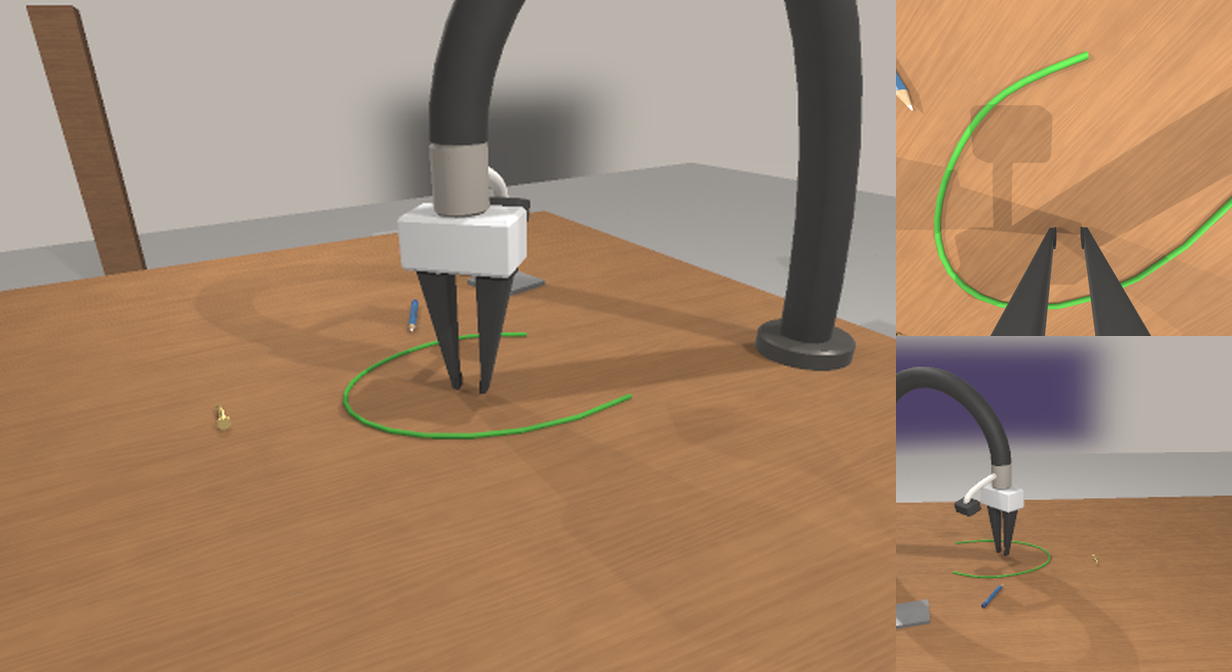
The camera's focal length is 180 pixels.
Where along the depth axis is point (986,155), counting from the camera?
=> 0.146 m, roughly.
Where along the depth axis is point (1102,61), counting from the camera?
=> 0.128 m, roughly.
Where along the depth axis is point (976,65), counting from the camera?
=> 0.130 m, roughly.
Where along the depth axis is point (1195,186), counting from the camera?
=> 0.151 m, roughly.
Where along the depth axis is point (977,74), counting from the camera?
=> 0.131 m, roughly.
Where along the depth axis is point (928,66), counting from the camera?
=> 0.130 m, roughly.
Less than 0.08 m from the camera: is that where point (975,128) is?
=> No.
